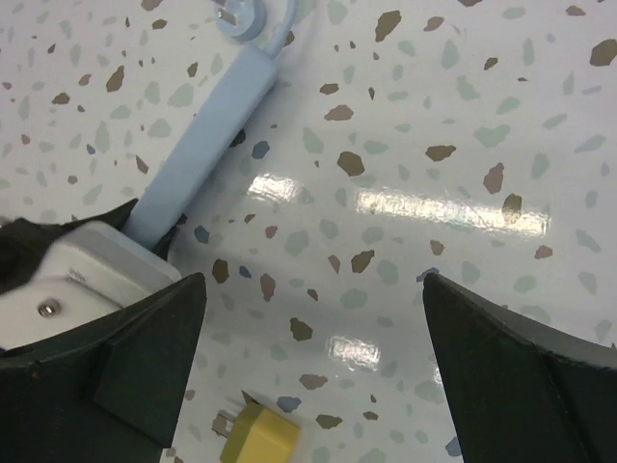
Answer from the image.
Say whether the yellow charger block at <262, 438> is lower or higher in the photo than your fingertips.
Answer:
lower
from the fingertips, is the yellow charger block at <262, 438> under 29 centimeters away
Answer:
yes
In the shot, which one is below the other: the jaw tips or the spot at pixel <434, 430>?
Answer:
the spot at pixel <434, 430>
